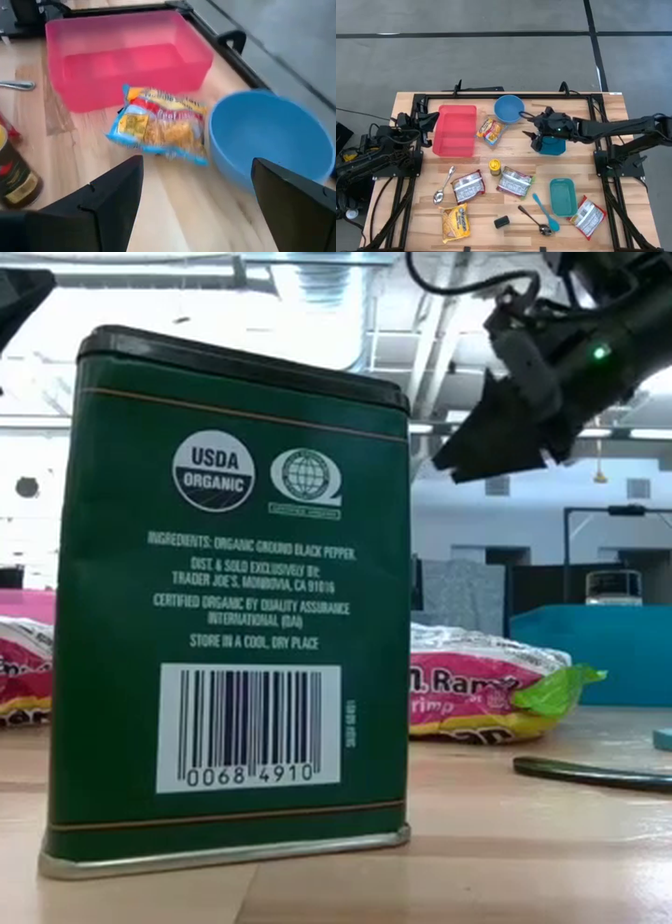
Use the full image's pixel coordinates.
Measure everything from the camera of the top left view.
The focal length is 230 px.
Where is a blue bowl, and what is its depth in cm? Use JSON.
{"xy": [272, 152], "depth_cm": 33.1}
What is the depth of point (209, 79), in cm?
45.0
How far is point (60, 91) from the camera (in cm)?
32.0
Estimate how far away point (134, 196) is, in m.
0.091
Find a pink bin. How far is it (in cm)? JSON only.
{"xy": [128, 59], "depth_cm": 46.6}
